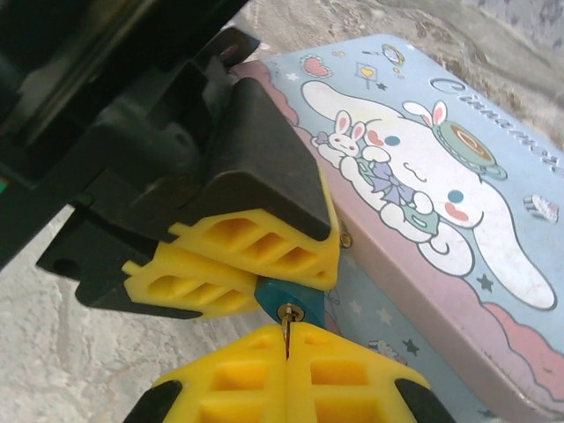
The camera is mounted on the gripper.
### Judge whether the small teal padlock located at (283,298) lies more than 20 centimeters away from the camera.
no

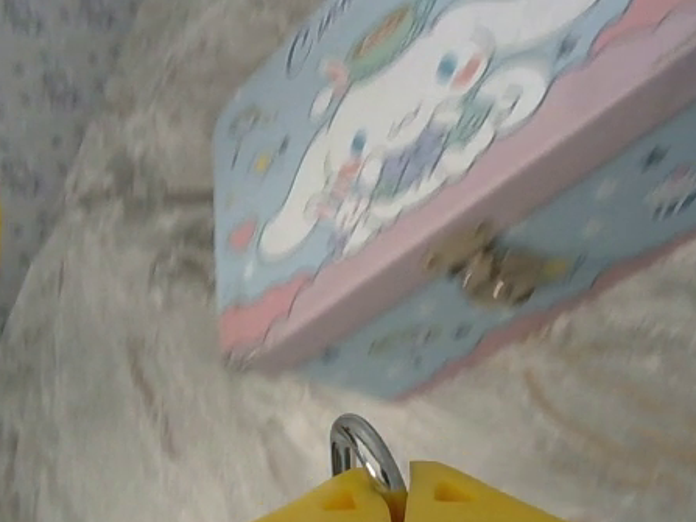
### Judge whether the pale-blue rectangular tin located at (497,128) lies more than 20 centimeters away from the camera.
no

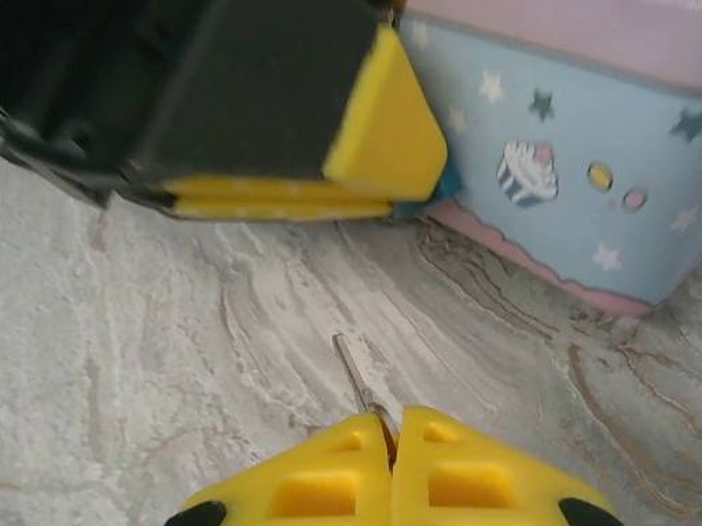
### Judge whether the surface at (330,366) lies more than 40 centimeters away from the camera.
no

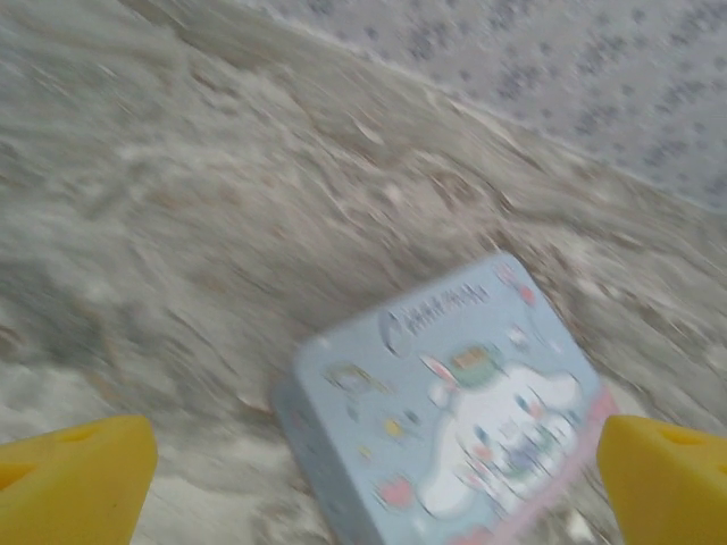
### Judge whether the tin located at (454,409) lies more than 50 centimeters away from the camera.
no

